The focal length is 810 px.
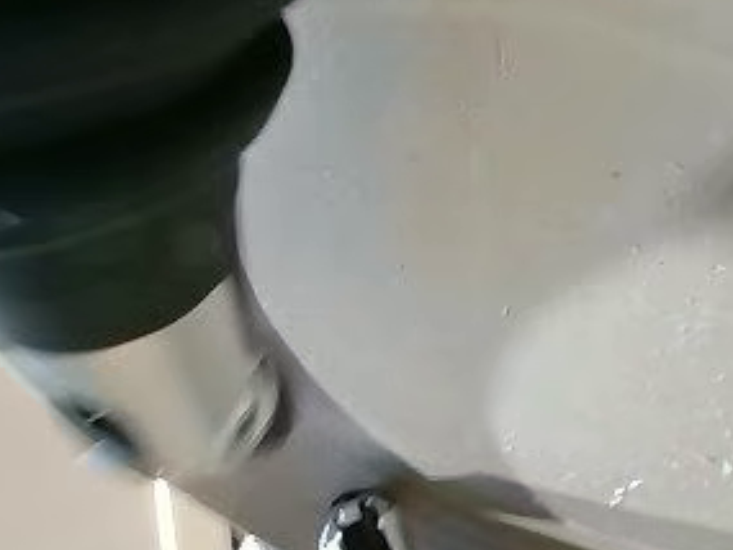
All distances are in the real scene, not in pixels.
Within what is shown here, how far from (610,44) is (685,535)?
10.8 centimetres

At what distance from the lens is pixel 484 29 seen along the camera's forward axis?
0.099 meters

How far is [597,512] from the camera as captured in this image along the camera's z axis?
0.167 meters

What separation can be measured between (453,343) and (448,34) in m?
0.068

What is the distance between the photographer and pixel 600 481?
161mm

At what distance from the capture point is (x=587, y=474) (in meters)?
0.162

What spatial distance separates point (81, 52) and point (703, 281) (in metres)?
0.096

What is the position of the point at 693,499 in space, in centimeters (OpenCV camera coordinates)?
(6.4, 4.4, 15.5)

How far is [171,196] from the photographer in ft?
0.351

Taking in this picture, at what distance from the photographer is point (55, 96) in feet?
0.290

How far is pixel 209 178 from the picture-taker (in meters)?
0.109

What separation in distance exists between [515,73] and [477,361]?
0.062m

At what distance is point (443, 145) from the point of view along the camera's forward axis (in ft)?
0.386

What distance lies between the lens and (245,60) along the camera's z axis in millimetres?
93

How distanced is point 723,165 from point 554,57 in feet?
0.094

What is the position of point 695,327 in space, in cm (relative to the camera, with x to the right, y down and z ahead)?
(5.6, 0.9, 13.4)

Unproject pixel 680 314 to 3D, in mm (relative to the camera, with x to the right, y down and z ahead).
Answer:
(53, 7, 133)
